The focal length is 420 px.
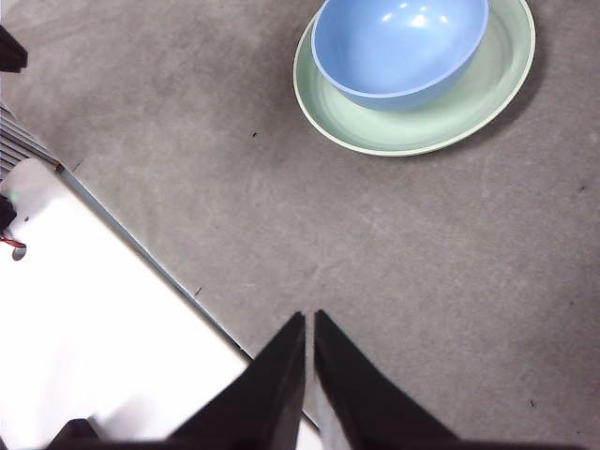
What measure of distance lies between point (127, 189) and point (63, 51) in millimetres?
249

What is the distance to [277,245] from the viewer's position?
0.363m

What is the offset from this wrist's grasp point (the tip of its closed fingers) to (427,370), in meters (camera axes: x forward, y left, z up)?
(0.173, -0.083, -0.073)

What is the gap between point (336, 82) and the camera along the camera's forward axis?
0.334 metres

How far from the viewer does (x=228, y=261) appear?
37.1 centimetres

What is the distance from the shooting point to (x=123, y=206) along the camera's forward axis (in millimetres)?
427

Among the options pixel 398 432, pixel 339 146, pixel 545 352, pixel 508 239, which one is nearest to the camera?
pixel 398 432

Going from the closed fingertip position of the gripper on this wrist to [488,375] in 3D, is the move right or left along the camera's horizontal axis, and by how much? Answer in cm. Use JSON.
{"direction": "right", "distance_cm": 12.0}

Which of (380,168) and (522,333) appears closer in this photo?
(522,333)

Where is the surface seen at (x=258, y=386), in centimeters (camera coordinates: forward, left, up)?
(8.1, 0.9, -3.1)

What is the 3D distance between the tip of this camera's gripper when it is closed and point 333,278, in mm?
217

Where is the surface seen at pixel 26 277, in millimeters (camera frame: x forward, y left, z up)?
(430, 284, -55)

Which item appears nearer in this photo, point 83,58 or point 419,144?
point 419,144

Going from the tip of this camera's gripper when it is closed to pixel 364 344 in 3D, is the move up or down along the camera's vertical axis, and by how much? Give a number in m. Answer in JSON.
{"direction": "down", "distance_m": 0.060}

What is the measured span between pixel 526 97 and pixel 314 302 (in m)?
0.237

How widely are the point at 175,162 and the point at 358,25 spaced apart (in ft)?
0.717

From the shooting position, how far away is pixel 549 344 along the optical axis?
280 millimetres

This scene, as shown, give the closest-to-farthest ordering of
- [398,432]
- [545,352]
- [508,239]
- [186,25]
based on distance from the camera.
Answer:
[398,432] → [545,352] → [508,239] → [186,25]

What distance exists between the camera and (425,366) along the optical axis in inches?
11.73

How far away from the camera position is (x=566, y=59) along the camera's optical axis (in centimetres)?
34.2

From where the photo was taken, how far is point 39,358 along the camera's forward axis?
0.393 metres

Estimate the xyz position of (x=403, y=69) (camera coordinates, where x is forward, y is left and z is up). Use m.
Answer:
(0.378, -0.086, 0.137)

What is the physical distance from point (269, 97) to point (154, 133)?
0.428 ft

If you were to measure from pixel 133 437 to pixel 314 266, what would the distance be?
199 mm

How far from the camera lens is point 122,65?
497 mm

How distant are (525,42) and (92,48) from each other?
18.95 inches
